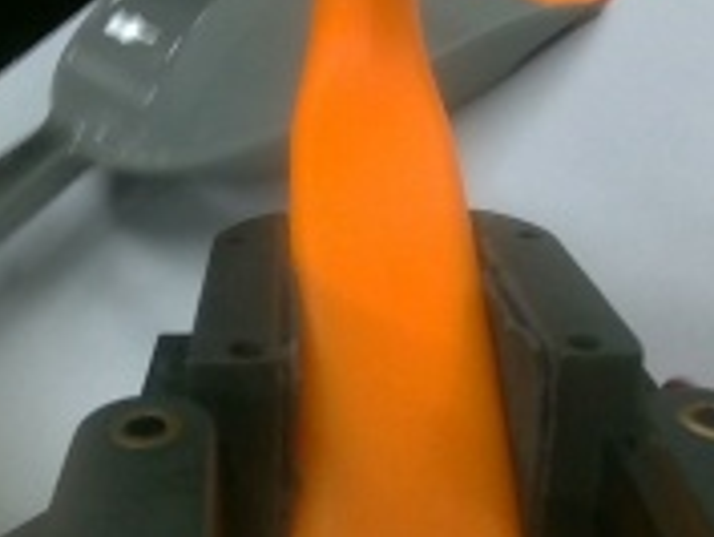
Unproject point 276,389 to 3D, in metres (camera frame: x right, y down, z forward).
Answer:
(-0.007, 0.010, 0.075)

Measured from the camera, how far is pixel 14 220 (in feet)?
0.90

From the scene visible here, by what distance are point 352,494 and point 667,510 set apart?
2.6cm

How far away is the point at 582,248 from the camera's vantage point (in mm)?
210

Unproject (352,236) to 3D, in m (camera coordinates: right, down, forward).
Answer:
(-0.001, -0.003, 0.087)

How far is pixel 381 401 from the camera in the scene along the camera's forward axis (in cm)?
8.1

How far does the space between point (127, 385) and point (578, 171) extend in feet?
0.45

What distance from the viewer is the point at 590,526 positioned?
0.08 m

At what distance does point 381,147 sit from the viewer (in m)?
0.09

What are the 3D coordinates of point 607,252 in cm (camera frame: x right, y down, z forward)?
(5.7, -0.4, 20.6)

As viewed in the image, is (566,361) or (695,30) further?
(695,30)

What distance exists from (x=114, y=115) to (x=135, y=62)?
0.04m

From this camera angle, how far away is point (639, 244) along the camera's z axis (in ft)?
0.67

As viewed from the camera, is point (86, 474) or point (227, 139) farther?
point (227, 139)

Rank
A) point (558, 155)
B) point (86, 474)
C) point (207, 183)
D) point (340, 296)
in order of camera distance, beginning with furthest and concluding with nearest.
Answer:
1. point (207, 183)
2. point (558, 155)
3. point (340, 296)
4. point (86, 474)

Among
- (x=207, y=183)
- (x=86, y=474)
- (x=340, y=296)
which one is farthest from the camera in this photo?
(x=207, y=183)

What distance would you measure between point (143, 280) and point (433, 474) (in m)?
0.21

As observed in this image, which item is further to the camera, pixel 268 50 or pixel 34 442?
pixel 268 50

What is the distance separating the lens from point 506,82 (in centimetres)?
25.8

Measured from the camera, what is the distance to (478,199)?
9.24 inches

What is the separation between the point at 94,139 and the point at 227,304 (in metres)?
0.22

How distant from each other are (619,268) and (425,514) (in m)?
0.14

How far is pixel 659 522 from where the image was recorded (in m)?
0.07
